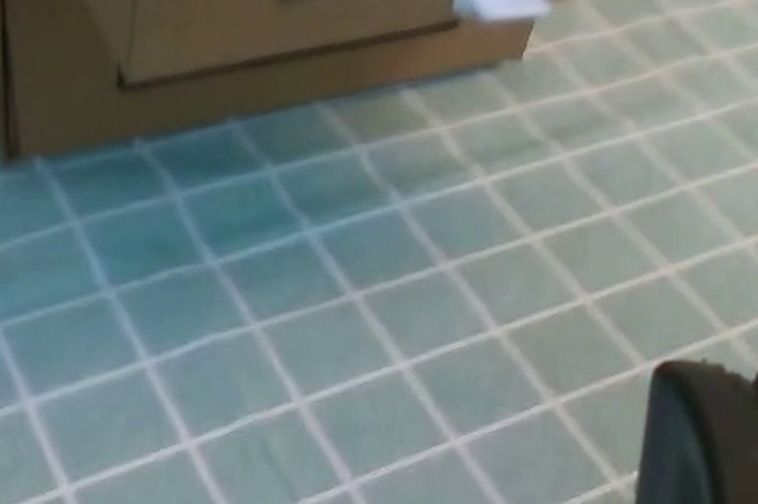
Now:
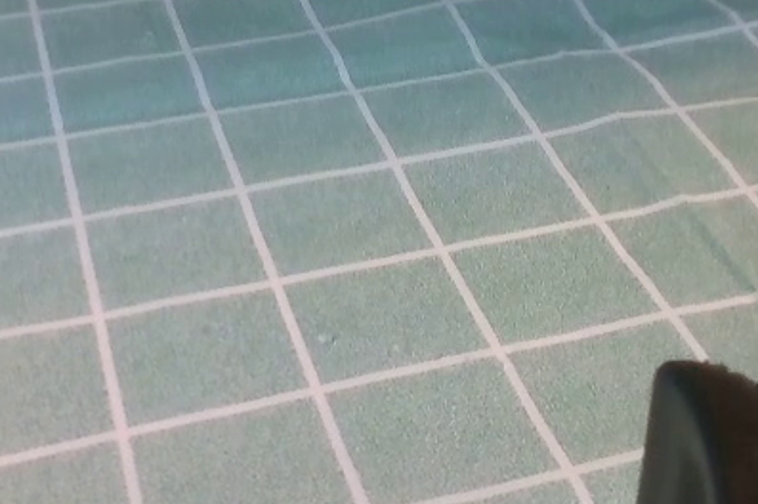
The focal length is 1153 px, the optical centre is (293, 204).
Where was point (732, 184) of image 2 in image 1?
[289, 398]
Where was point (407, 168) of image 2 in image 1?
[39, 408]
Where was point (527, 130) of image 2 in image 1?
[138, 358]
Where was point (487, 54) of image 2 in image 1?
[109, 275]
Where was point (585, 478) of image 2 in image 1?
out of view
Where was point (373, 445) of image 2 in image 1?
out of view
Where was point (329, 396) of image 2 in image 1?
out of view
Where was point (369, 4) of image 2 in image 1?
[9, 225]
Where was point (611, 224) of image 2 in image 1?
[198, 448]
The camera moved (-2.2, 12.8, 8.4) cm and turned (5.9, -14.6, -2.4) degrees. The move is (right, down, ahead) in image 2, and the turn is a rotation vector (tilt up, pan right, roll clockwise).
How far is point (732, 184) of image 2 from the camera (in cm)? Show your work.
In image 1: (289, 398)
Lens distortion: small
Corrected for the turn = (289, 398) rotated by (-5.9, 14.6, 2.4) degrees = (581, 538)
Shift in y = 538 - 184 = 354 px
Pixels from centre = 538 - 204 = 334 px
Depth = (focal length * move down - pixels from centre * move ahead) / shift = (1153 * 12.8 - 334 * 8.4) / 354 = (14758.4 - 2805.6) / 354 = 11952.8 / 354 = 33.8 cm
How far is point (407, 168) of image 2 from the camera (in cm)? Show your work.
In image 1: (39, 408)
Lens distortion: small
Corrected for the turn = (39, 408) rotated by (-5.9, 14.6, 2.4) degrees = (324, 522)
Shift in y = 522 - 168 = 354 px
Pixels from centre = 522 - 204 = 318 px
Depth = (focal length * move down - pixels from centre * move ahead) / shift = (1153 * 12.8 - 318 * 8.4) / 354 = (14758.4 - 2671.2) / 354 = 12087.2 / 354 = 34.1 cm
